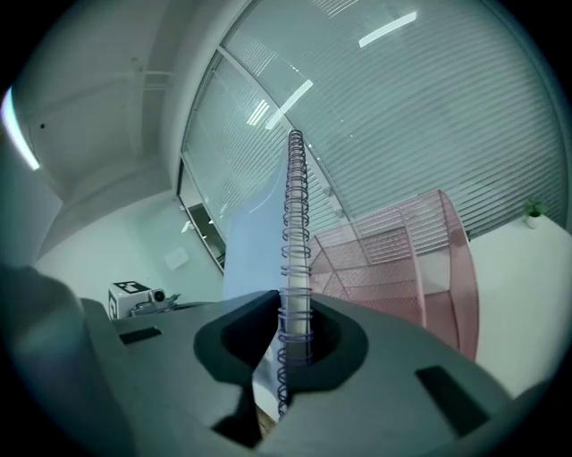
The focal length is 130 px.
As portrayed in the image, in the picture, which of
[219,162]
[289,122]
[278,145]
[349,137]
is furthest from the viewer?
[219,162]

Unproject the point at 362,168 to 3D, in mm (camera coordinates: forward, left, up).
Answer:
(413, -261, 202)

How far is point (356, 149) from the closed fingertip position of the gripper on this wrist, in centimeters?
49.4

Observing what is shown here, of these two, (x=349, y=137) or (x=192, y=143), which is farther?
(x=192, y=143)

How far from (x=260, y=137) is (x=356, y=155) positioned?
1.487 feet

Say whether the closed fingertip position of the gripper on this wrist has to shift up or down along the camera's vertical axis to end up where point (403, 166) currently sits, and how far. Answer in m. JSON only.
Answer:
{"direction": "up", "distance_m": 0.245}

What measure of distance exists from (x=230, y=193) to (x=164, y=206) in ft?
5.14

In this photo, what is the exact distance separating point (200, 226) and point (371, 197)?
2.48 meters

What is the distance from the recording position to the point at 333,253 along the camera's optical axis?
36.8cm

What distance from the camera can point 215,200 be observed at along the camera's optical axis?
42.24 inches

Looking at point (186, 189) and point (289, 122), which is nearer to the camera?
point (289, 122)

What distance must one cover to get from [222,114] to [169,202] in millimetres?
1723

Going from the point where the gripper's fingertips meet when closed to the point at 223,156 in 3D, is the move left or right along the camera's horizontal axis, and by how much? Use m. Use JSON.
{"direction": "left", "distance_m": 0.418}

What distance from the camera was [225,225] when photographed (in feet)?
3.73

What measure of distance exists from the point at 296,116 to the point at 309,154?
0.17 meters

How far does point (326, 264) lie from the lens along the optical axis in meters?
0.39

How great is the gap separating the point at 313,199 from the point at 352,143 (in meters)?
0.27

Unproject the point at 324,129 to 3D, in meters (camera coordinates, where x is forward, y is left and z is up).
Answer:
(0.424, -0.139, 0.354)

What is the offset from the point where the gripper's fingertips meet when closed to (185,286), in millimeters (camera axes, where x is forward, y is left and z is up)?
(1367, 1351, -747)

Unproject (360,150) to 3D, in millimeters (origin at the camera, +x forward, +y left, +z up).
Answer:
(391, -250, 259)

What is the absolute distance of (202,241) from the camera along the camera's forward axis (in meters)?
1.82

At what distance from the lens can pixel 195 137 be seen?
0.93 meters

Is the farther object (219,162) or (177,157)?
(177,157)

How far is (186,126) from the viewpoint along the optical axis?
89.8 cm

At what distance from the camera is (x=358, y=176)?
1.414ft

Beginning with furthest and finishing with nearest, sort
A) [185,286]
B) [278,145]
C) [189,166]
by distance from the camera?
[185,286], [189,166], [278,145]

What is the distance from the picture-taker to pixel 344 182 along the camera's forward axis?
0.47 m
